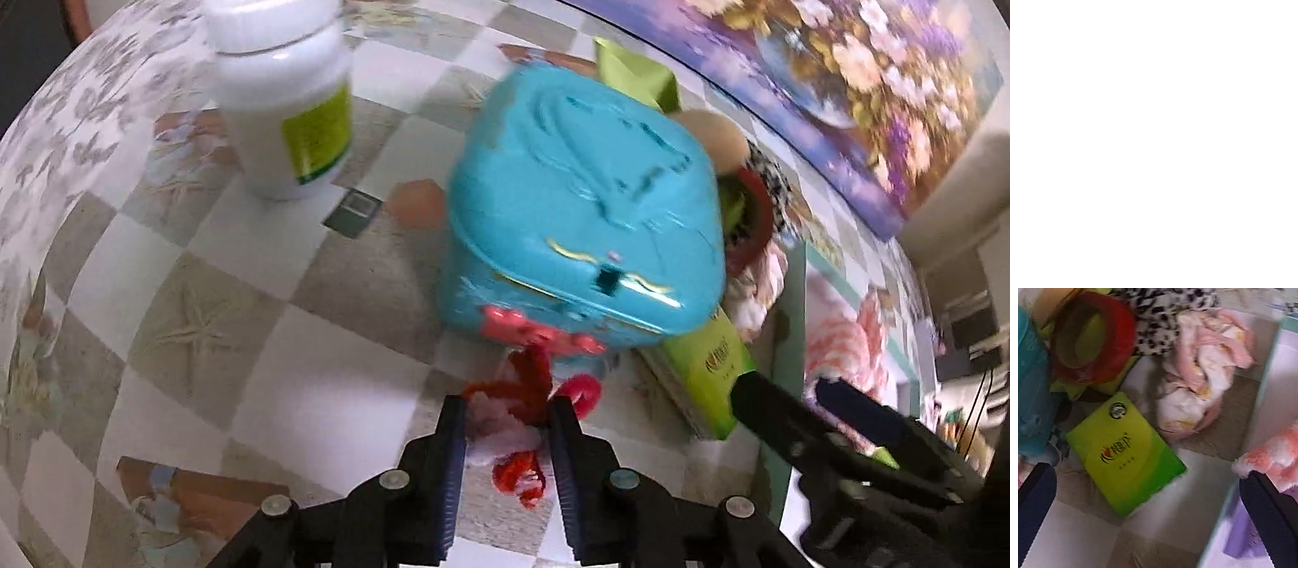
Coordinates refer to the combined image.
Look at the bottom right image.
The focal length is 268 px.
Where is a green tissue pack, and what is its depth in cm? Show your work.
Location: (1126, 455)
Edges: (1090, 478), (1154, 429)
Size in pixels = √((1154 − 1090)² + (478 − 429)²) = 81 px
Physical size ≈ 4.7 cm
Distance = focal length × physical size / size in pixels = 268 × 4.7 / 81 = 15.6 cm
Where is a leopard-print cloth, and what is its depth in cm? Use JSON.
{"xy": [1163, 294], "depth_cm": 14.1}
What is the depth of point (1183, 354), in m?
0.156
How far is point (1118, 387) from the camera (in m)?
0.194
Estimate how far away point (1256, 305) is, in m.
0.208
